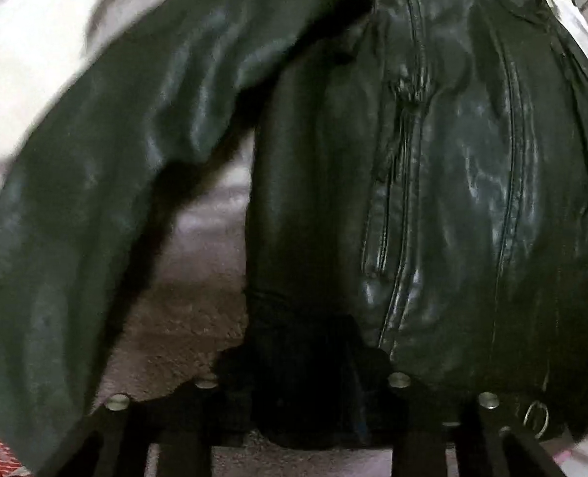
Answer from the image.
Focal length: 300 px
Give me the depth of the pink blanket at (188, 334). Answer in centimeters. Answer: 14.6
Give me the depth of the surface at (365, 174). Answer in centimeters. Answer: 15.5
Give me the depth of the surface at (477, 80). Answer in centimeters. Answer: 16.3
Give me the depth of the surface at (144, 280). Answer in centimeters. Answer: 15.0
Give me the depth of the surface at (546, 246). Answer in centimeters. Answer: 15.1
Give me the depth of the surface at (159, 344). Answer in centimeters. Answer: 14.6
